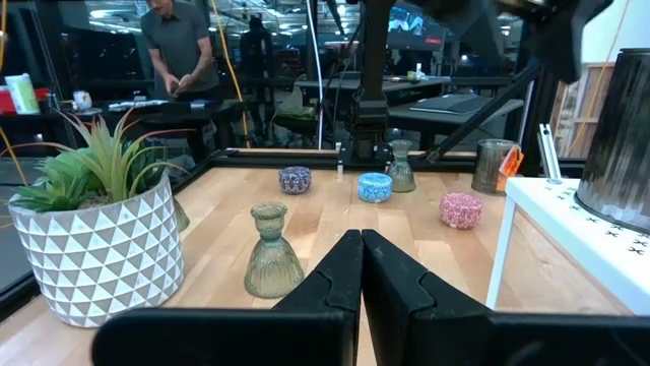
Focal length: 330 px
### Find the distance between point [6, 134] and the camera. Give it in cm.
216.2

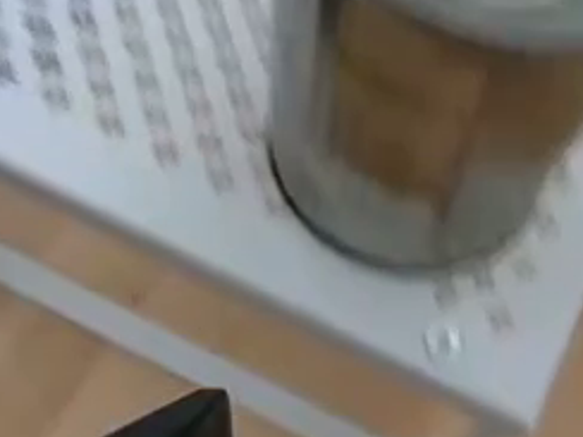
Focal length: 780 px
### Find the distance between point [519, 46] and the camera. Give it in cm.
12.5

